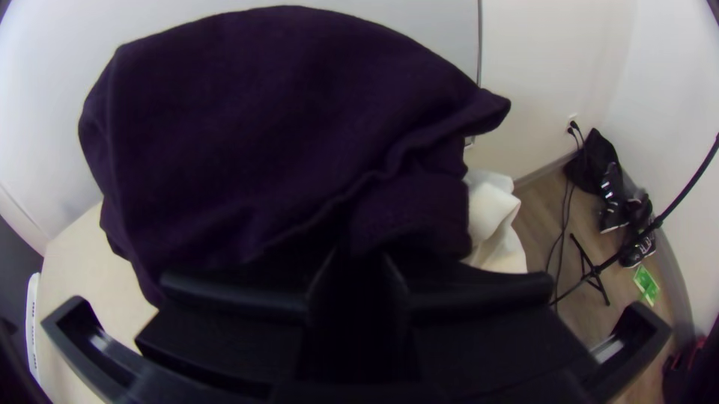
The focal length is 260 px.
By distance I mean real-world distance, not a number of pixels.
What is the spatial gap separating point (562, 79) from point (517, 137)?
282mm

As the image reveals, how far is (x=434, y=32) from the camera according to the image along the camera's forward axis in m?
0.449

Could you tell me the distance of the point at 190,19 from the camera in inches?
11.85

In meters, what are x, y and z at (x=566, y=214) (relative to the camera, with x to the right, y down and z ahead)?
(1.091, 0.226, 1.023)

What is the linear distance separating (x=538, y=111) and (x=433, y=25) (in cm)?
57.3

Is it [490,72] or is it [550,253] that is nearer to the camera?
[490,72]

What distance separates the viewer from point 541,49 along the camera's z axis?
0.523 m

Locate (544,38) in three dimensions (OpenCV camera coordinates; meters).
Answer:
(0.499, -0.362, 0.494)

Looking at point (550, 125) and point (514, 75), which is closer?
point (514, 75)

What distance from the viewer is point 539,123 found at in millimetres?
784

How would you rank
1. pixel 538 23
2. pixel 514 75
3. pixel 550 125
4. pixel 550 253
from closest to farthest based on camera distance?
pixel 538 23, pixel 514 75, pixel 550 125, pixel 550 253

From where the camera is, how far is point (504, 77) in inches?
22.95

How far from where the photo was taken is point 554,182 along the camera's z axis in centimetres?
111.5

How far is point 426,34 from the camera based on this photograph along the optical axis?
45.0 centimetres

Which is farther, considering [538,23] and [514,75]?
[514,75]

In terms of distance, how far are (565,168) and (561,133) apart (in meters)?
0.416

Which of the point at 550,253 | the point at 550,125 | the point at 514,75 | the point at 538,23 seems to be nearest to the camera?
the point at 538,23

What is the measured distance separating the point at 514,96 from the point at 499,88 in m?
0.085

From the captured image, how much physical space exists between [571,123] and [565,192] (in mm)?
442

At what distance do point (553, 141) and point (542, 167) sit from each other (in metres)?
0.207

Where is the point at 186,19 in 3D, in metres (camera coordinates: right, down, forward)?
(-0.290, -0.253, 0.298)

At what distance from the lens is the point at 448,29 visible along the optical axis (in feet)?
1.466

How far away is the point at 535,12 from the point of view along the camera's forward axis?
1.402 ft
